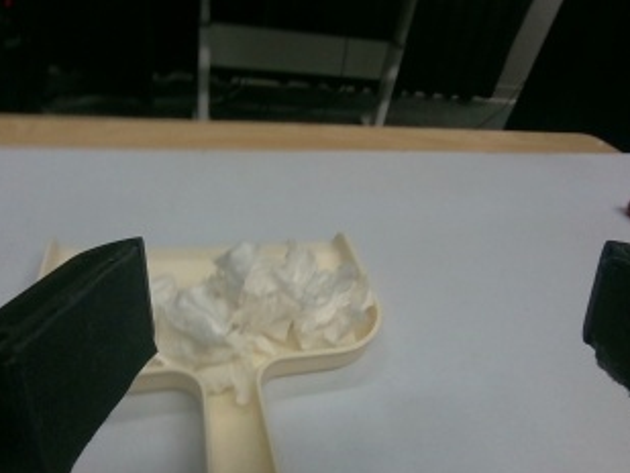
The dustpan at x=302, y=347 to the point at x=115, y=213, how far in centimeters? Answer: 16.3 centimetres.
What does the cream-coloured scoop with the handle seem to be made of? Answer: It seems to be made of plastic.
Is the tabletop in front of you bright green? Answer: No, it's whitish.
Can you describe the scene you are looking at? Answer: A cream dustpan holding crumpled white pieces that look like tissue sits on a pale tabletop with a wood-coloured edge. Dark gripper fingers show at the left and right sides of the view. The background beyond the table is mostly dark, with some light-coloured legs or bars.
Camera distance of the point at x=331, y=255 in centimeters? Answer: 30.5 centimetres.
Tell me the depth offset from the point at x=137, y=412 to the point at x=245, y=208. (Unit: centimeters) Answer: 13.4 centimetres.
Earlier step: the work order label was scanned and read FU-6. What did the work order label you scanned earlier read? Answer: The work order label read FU-6.
